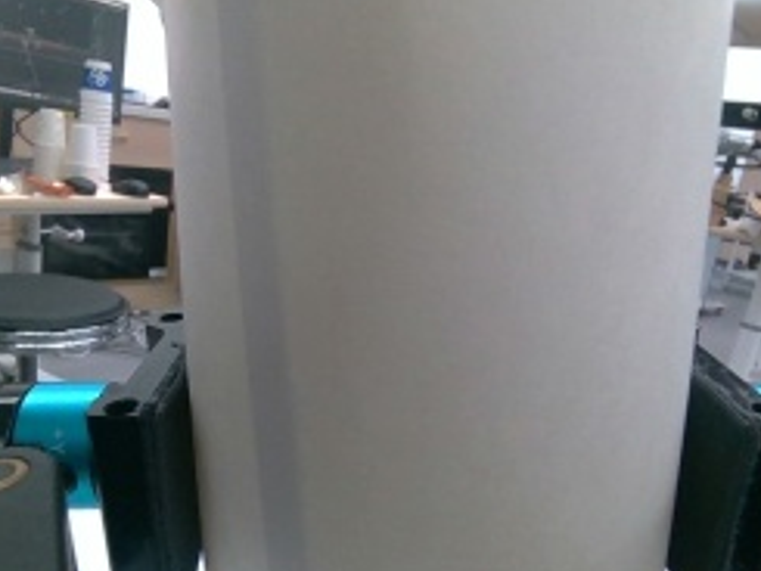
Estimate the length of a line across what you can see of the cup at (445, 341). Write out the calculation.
Physical size ≈ 5.7 cm
Edge pixels: (187, 341), (691, 341)
Size in the image = 691 - 187 = 504 px
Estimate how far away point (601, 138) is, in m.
0.062
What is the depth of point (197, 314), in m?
0.076
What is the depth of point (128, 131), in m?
2.595
